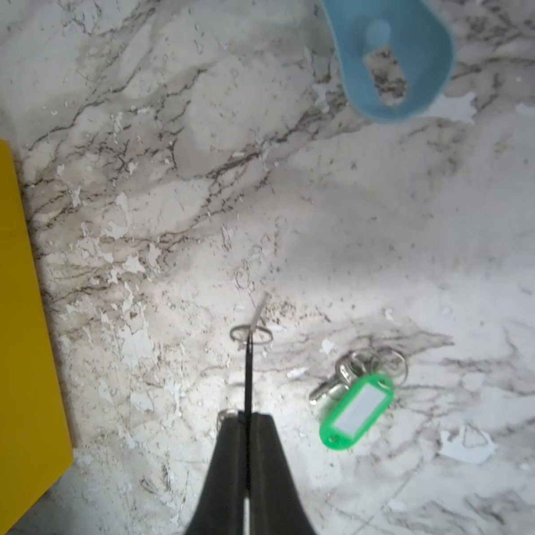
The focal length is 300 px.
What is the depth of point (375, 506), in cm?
16.7
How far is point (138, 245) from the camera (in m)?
0.18
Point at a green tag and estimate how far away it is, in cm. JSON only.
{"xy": [357, 411], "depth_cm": 15.7}
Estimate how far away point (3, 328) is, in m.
0.17
